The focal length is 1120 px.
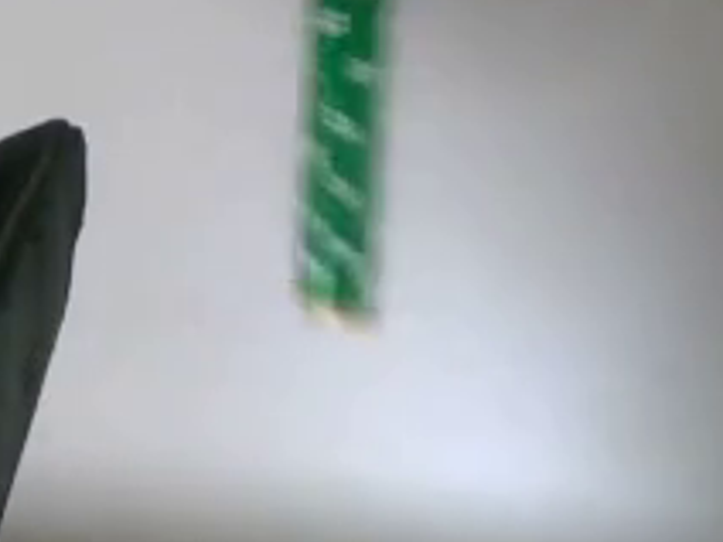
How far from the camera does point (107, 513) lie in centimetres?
27.2

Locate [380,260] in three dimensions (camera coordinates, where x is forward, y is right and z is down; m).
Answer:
(0.239, 0.004, -0.003)

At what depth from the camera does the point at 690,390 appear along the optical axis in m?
0.242

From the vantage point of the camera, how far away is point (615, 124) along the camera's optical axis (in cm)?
22.2

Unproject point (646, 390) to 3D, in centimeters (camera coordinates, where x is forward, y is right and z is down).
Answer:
(24.3, 6.3, 2.6)

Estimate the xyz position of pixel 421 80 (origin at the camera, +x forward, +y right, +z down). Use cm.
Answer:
(22.2, 1.2, -3.9)

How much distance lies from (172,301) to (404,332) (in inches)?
2.02

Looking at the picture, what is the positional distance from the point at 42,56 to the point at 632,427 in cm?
14.9

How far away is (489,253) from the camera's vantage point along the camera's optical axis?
236 mm

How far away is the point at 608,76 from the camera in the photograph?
8.60 inches

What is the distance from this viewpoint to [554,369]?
0.244 metres

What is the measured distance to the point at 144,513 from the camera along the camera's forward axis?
0.271 m

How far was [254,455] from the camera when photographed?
261 mm

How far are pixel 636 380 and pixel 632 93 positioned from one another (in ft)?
0.210

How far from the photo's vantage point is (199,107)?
0.230 metres
